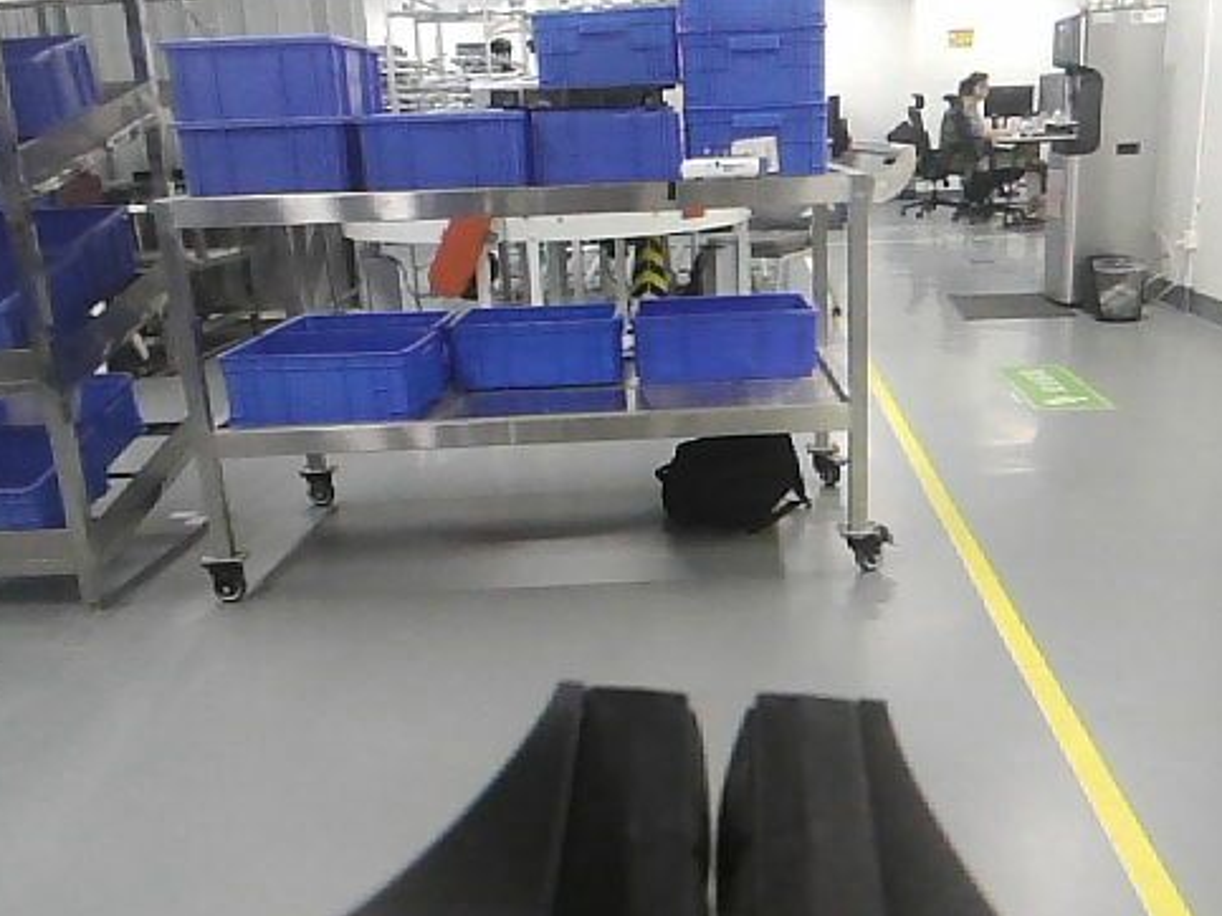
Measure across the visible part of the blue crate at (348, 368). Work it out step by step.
Real size ≈ 46.7 cm
Edges: (226, 374), (446, 364)
Apparent size = √((446 - 226)² + (374 - 364)²) = 220 px
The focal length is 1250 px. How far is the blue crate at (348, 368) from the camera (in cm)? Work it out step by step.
Distance from the camera = focal length × real size / apparent size = 1250 × 46.7 / 220 = 265.3 cm
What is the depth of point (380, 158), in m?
2.516
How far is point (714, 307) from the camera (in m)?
3.118
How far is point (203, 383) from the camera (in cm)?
256.2
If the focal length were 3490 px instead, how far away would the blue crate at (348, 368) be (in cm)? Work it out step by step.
Distance from the camera = focal length × real size / apparent size = 3490 × 46.7 / 220 = 740.8 cm
